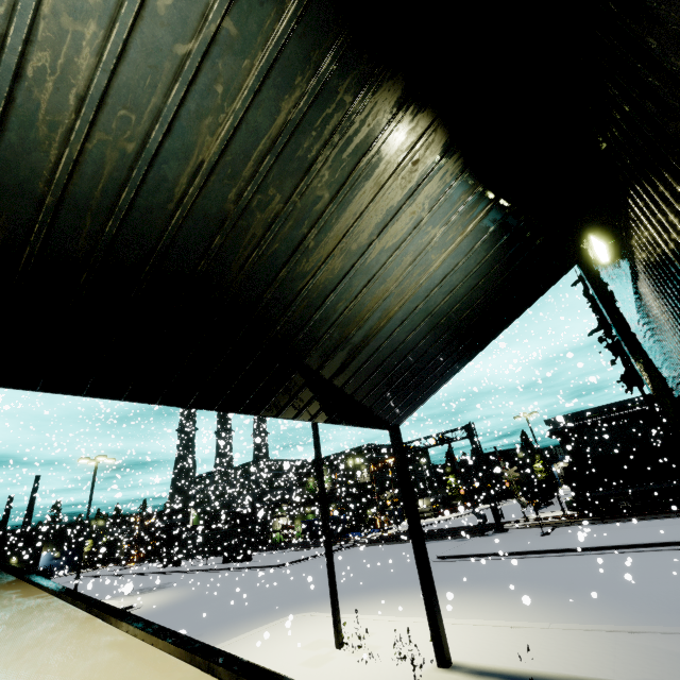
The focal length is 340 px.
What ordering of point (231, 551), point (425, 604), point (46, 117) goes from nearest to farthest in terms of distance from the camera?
point (46, 117), point (425, 604), point (231, 551)

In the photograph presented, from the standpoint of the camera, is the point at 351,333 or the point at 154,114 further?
the point at 351,333

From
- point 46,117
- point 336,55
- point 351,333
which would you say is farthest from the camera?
point 351,333

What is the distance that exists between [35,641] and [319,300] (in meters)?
4.49

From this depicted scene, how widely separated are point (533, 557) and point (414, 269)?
19.9 meters

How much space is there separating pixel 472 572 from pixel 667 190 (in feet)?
66.9

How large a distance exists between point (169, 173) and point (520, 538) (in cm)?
2889

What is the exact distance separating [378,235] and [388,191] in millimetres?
616

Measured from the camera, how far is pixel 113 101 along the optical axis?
9.18ft

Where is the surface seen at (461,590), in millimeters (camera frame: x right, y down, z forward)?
(5099, 10487, 14250)

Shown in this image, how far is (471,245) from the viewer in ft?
19.4

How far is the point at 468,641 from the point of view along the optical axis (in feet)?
28.1

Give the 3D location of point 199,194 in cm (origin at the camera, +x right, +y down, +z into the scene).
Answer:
(-147, -151, 354)

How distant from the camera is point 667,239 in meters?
2.15

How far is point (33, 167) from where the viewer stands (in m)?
2.86

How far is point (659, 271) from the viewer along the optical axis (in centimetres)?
269

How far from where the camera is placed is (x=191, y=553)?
153ft

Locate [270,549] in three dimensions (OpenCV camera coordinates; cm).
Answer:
(-951, 2868, 4647)

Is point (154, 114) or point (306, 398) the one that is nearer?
point (154, 114)

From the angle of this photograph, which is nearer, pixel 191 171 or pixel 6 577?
pixel 6 577

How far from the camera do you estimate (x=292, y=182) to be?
387 cm

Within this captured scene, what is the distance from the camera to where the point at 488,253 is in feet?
20.5

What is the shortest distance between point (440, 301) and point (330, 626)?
11696 mm
